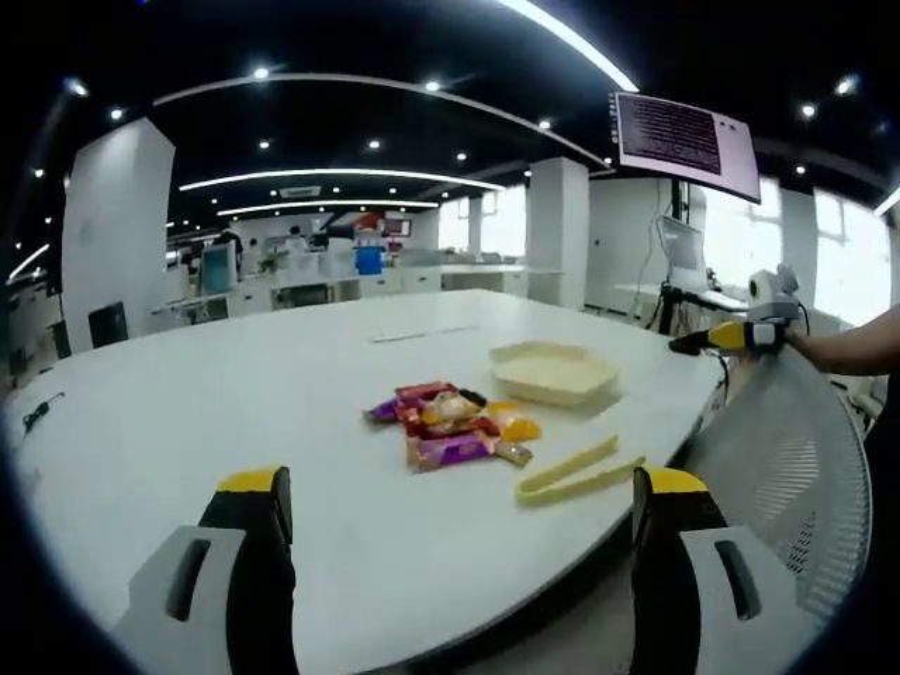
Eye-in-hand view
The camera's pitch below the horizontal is 17°.
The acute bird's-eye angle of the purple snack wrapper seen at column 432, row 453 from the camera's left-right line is 13°.
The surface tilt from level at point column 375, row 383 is 0°.
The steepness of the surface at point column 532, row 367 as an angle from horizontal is 4°.
